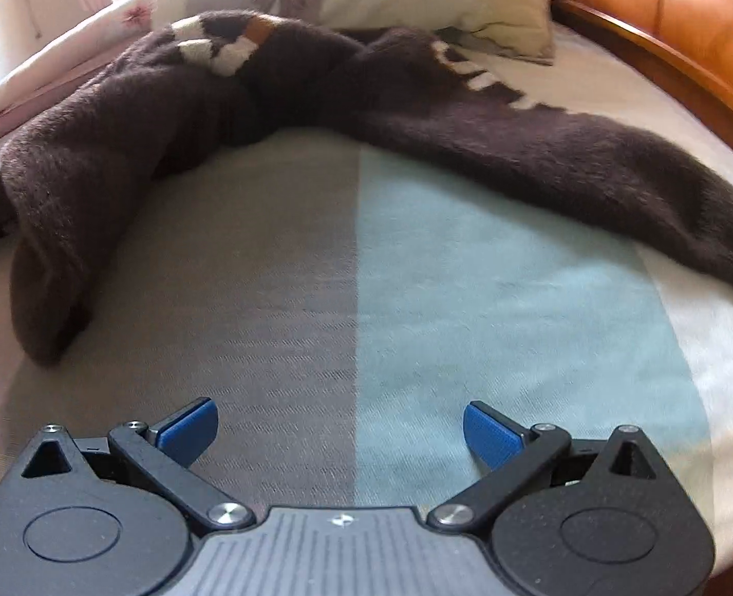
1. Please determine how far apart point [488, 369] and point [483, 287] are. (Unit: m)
0.042 metres
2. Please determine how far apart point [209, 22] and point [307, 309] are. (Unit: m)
0.278 metres
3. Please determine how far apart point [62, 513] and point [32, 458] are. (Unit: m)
0.029 metres
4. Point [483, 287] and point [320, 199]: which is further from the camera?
Point [320, 199], it's more distant.
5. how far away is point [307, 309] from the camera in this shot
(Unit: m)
Close to 0.174 metres.
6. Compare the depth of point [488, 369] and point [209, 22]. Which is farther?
Point [209, 22] is farther.
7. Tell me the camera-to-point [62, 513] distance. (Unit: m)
Depth: 0.042 metres.
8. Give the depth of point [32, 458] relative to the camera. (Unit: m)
0.057 metres, roughly.
